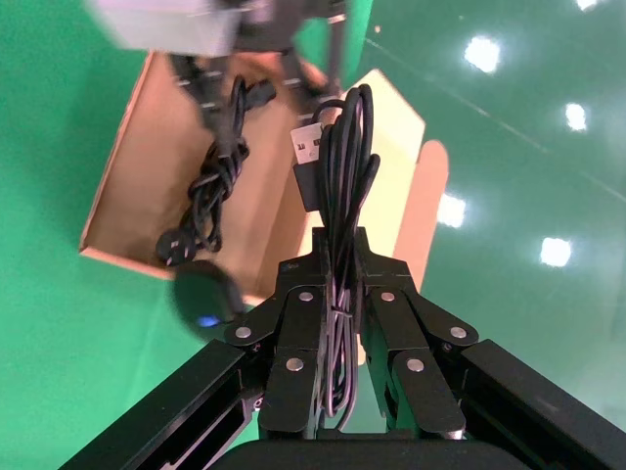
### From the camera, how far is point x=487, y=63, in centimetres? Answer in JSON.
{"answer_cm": 64.6}

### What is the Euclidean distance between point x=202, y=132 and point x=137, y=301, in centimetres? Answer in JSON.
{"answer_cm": 17.1}

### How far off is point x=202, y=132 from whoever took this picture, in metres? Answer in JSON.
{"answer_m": 0.416}

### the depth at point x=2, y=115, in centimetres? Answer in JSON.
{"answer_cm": 34.2}

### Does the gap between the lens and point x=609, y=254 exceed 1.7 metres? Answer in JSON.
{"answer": false}

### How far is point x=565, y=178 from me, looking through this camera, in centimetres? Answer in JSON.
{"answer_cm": 76.0}

